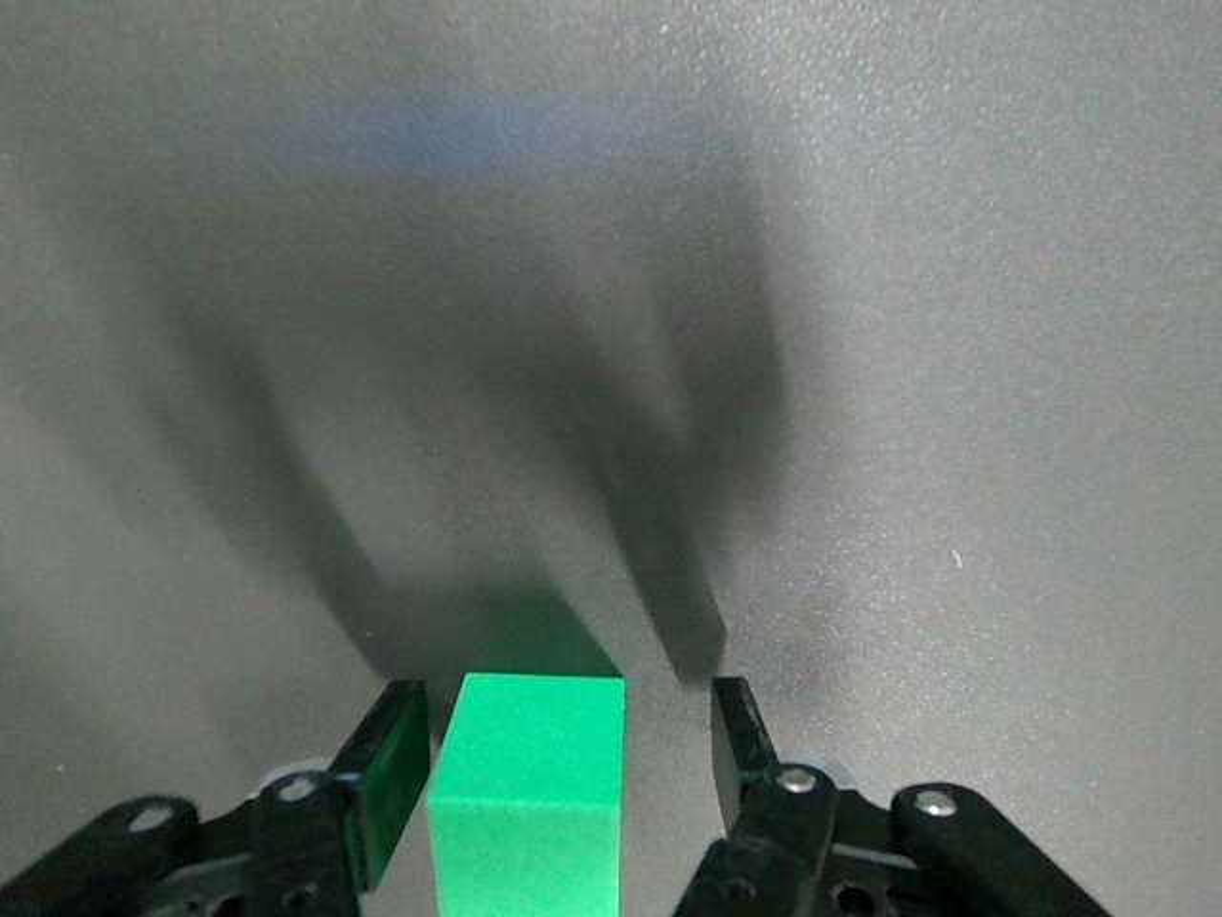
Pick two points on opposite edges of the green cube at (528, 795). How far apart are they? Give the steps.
Actual size ~ 3.4 cm
Endpoints: (428, 795), (621, 795)
Apparent size = 621 - 428 = 193 px
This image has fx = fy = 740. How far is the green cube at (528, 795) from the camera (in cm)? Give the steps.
Depth = focal length * actual size / apparent size = 740 * 3.4 / 193 = 13.0 cm
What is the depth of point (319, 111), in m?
0.117
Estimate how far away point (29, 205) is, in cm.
12.4
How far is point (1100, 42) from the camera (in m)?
0.110
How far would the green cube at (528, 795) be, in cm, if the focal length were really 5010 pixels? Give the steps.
Depth = focal length * actual size / apparent size = 5010 * 3.4 / 193 = 88.3 cm
